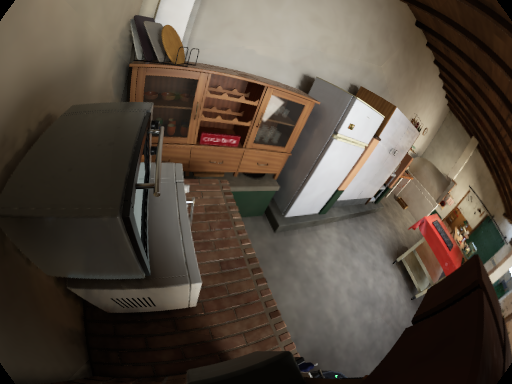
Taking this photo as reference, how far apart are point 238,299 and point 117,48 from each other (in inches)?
60.75

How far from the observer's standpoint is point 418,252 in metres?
2.21

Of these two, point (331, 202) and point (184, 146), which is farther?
point (331, 202)

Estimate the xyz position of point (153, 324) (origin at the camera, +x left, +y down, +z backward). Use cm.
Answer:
(38.1, 49.3, -49.2)

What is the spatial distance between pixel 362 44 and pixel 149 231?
3.00 meters

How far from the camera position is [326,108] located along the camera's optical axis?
1579mm

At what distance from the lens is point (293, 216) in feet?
7.80

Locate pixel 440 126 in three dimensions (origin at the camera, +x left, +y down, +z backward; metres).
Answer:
(-7.067, -2.509, -4.252)

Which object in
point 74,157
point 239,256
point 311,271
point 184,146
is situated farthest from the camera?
point 311,271

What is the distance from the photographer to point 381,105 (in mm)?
1726

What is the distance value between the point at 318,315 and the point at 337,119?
1.98 m

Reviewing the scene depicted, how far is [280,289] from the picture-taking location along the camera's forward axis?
1735 millimetres

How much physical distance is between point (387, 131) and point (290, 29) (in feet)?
5.42

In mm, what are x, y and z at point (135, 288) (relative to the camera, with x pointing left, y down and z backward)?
(278, 223, -325)

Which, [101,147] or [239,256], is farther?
[239,256]

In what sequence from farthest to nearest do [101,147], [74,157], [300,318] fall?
[300,318], [101,147], [74,157]

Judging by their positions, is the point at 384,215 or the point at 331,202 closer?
the point at 331,202

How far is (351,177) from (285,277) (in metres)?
1.46

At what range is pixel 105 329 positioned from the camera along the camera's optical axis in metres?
0.39

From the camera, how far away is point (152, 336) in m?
0.46

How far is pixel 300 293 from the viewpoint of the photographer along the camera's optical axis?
1758mm

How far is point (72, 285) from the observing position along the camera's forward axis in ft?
0.80

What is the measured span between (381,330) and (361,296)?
24.22 inches
